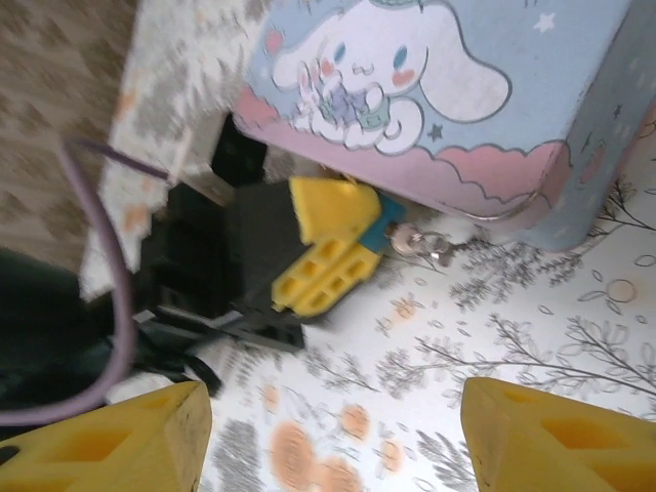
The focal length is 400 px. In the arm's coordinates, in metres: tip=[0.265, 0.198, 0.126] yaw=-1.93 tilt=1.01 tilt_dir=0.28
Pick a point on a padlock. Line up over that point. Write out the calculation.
Padlock: pixel (387, 220)
Where the gripper would land: (515, 382)
Gap right in the picture ≈ -0.027 m
Gap up in the picture ≈ 0.070 m
Picture right, in the arm's axes = (cos(yaw), sin(yaw)) = (cos(-1.93), sin(-1.93)) = (-0.352, -0.936)
Picture up, in the arm's axes = (-sin(yaw), cos(yaw)) = (0.936, -0.352)
Move = gap right · picture right + gap up · picture up = -0.027 · (-0.352, -0.936) + 0.070 · (0.936, -0.352) = (0.075, 0.001) m
Target = tip + move = (0.265, 0.198) + (0.075, 0.001) = (0.340, 0.199) m
Distance to move = √(0.075² + 0.001²) = 0.075 m
Lined up to begin with (within 0.02 m)? 0.075 ≥ 0.02, so no
